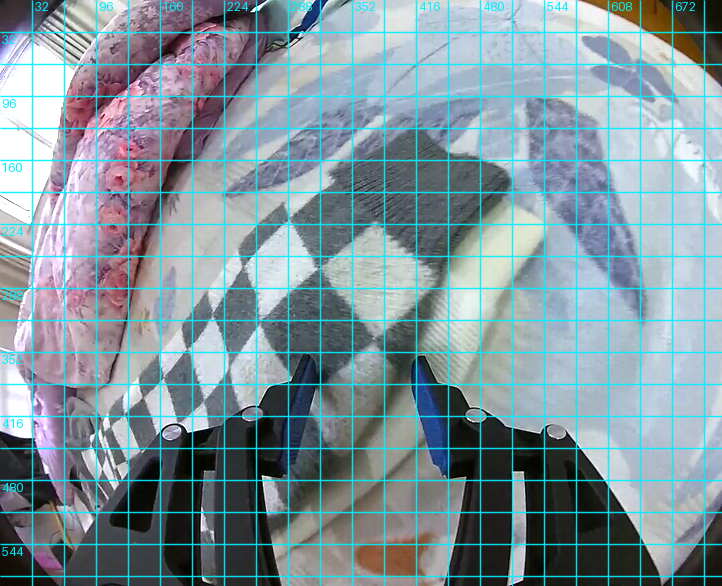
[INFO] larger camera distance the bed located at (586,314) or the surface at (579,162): surface at (579,162)
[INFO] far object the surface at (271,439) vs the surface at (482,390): surface at (482,390)
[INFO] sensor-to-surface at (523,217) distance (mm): 132
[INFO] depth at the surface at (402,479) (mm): 127
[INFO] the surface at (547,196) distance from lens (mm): 147
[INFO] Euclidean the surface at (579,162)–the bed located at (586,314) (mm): 123
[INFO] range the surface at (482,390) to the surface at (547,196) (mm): 134
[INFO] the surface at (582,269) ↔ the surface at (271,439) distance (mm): 178
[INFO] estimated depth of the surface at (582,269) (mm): 124
